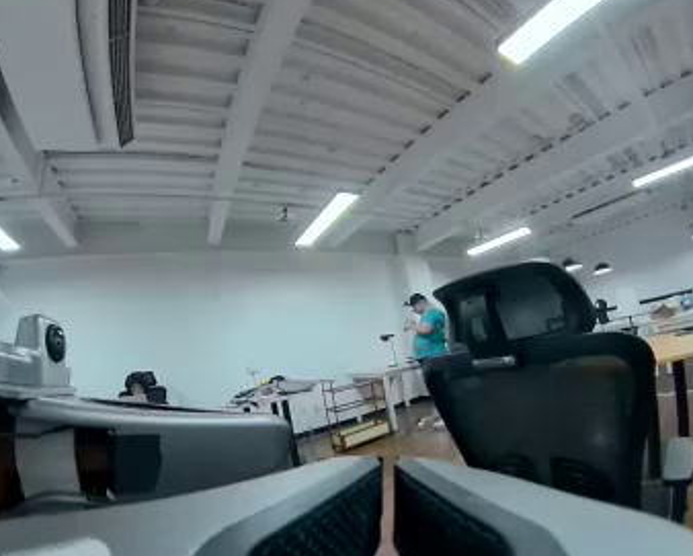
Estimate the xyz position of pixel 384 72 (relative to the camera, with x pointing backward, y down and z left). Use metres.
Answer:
(-2.157, -1.583, -0.253)

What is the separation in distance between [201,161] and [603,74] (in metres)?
3.890

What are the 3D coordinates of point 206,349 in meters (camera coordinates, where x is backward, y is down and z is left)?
(-3.654, 0.858, 1.740)

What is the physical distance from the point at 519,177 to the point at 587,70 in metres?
1.683

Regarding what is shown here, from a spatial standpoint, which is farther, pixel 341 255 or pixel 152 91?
pixel 341 255

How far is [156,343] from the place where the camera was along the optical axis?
3426 mm

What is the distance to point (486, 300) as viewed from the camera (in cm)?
52.6

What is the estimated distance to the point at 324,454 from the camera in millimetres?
3134

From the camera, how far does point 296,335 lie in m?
4.200

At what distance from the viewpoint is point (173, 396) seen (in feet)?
11.009

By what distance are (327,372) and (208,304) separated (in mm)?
1828

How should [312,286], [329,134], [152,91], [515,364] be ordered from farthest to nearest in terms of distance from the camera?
1. [312,286]
2. [329,134]
3. [152,91]
4. [515,364]

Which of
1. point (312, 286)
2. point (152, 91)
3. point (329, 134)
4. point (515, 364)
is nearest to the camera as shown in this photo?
point (515, 364)

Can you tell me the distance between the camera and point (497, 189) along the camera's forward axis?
153.22 inches

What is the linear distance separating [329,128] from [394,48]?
96.2 centimetres

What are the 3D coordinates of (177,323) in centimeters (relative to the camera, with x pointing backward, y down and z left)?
(-358.2, 52.2, 206.5)

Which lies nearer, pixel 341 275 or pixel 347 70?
pixel 347 70

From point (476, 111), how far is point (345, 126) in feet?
3.829

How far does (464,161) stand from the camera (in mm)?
3475

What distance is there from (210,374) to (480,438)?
143.97 inches

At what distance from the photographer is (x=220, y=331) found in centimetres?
377.9

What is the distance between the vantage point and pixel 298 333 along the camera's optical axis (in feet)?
13.858

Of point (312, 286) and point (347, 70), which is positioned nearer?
point (347, 70)
